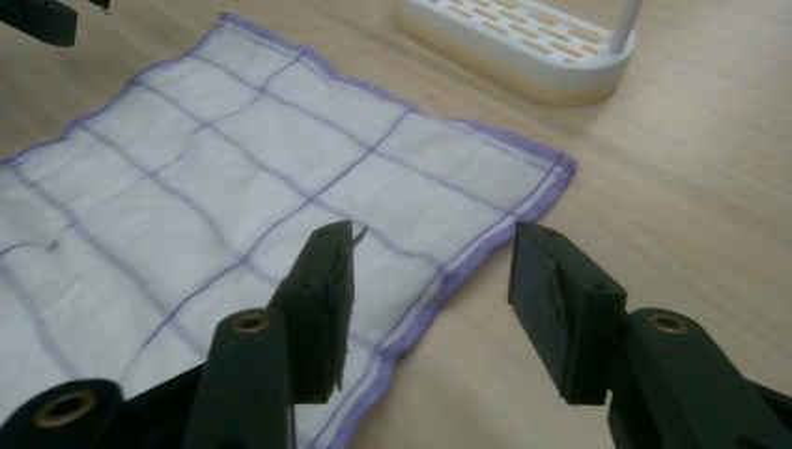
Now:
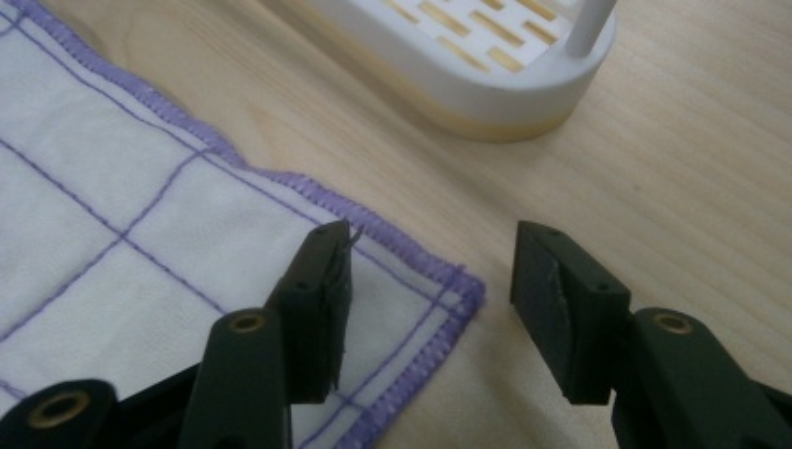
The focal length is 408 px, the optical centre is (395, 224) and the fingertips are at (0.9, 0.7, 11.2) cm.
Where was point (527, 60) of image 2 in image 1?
[585, 60]
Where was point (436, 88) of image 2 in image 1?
[530, 71]
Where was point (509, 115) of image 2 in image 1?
[579, 85]
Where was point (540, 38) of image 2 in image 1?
[592, 53]
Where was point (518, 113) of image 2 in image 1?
[585, 83]
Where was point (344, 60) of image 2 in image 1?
[476, 71]
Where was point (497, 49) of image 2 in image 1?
[568, 59]
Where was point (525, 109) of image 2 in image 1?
[589, 81]
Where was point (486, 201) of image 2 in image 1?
[570, 133]
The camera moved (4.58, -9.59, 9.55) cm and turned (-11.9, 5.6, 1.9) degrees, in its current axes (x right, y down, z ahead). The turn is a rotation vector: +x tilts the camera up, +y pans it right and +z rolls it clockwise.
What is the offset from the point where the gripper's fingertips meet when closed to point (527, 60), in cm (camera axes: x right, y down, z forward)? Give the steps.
In image 1: (585, 60)
Lens distortion: small
Corrected for the turn = (585, 60) rotated by (11.9, -5.6, -1.9) degrees = (550, -46)
Disparity in y = -46 - 60 = -106 px
Pixels from centre = -46 - 224 = -270 px
Depth = (focal length * move down - pixels from centre * move ahead) / disparity = (408 * (-9.59) - (-270) * 9.55) / (-106) = (-3912.72 - (-2578.5)) / (-106) = -1334.22 / (-106) = 12.6 cm
Right of the camera = (x - centre x) * depth / focal length = (527 - 395) * 12.6 / 408 = 4.1 cm
Down from the camera = (y - centre y) * depth / focal length = (60 - 224) * 12.6 / 408 = -5.1 cm
Offset = (right, down, depth) - fingertips = (4.1, -5.1, 12.6) - (0.9, 0.7, 11.2) = (3.2, -5.8, 1.4) cm
Between the fingers? no
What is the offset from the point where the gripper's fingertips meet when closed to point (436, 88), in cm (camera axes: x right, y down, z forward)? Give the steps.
In image 1: (530, 71)
Lens distortion: small
Corrected for the turn = (530, 71) rotated by (11.9, -5.6, -1.9) degrees = (492, -34)
Disparity in y = -34 - 88 = -122 px
Pixels from centre = -34 - 224 = -258 px
Depth = (focal length * move down - pixels from centre * move ahead) / disparity = (408 * (-9.59) - (-258) * 9.55) / (-122) = (-3912.72 - (-2463.9)) / (-122) = -1448.82 / (-122) = 11.9 cm
Right of the camera = (x - centre x) * depth / focal length = (436 - 395) * 11.9 / 408 = 1.2 cm
Down from the camera = (y - centre y) * depth / focal length = (88 - 224) * 11.9 / 408 = -4.0 cm
Offset = (right, down, depth) - fingertips = (1.2, -4.0, 11.9) - (0.9, 0.7, 11.2) = (0.3, -4.7, 0.7) cm
Between the fingers? no
